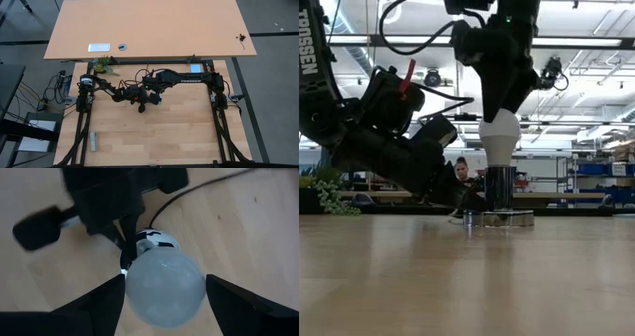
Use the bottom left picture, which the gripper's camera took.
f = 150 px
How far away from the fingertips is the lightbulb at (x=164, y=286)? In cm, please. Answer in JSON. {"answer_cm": 0.6}
